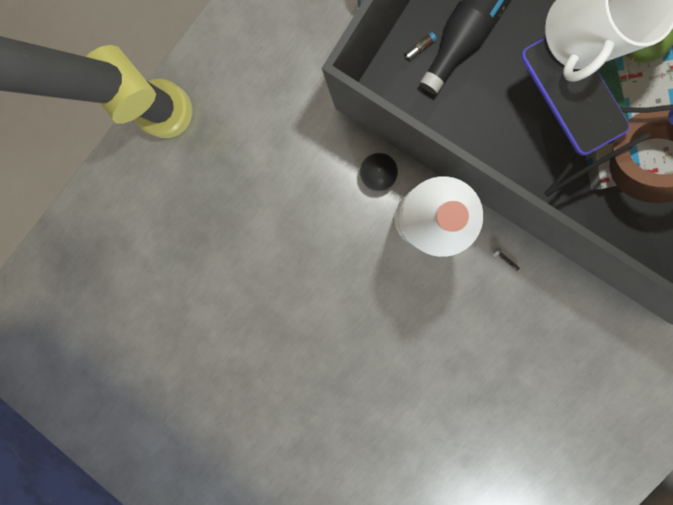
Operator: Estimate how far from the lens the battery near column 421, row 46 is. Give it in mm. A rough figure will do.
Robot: About 788 millimetres
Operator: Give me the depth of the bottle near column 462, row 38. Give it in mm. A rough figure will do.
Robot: About 745 millimetres
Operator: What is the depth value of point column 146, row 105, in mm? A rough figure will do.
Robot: About 696 millimetres
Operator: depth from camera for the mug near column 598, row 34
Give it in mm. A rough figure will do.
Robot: About 560 millimetres
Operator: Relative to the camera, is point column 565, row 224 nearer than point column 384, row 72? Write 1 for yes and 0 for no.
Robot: 1
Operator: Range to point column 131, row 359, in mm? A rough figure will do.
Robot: About 866 millimetres
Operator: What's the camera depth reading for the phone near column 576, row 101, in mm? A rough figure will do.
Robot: About 644 millimetres
